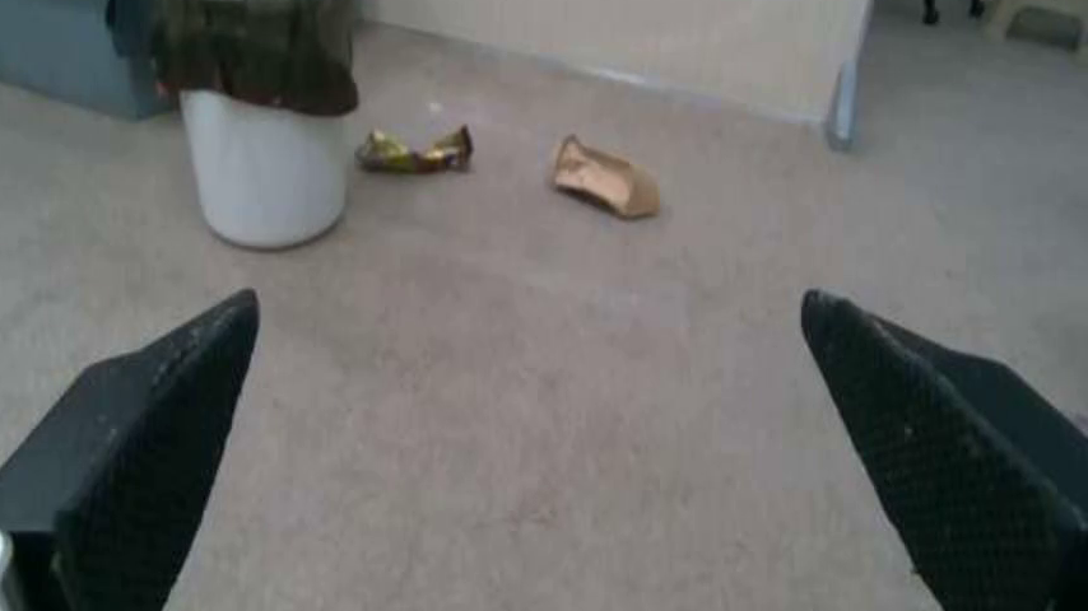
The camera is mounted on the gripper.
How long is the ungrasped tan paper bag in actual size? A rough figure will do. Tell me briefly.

Roughly 7 inches.

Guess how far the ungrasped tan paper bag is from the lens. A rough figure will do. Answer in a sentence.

The depth is 41 inches.

